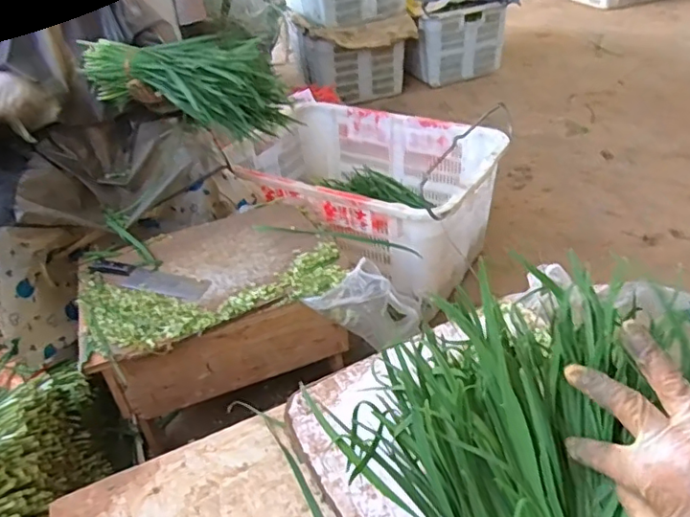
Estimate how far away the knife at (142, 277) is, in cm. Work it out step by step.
Opposite edges: (88, 267), (205, 293)
Actual size parallel to the image plane ≈ 23.9 cm
Size in pixels = √((205 − 88)² + (293 − 267)²) = 120 px
Focal length ≈ 570 px
Distance = focal length × actual size / size in pixels = 570 × 23.9 / 120 = 113.5 cm
